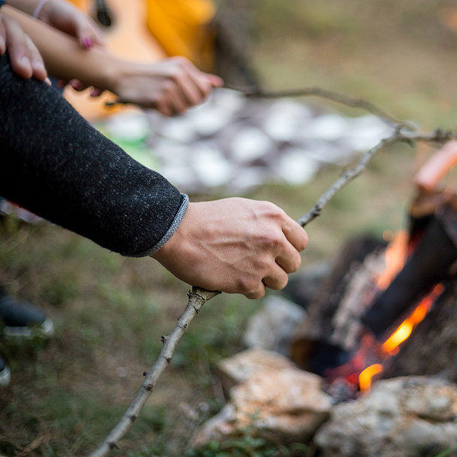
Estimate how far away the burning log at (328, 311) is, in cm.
147.0
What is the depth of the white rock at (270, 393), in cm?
132.9
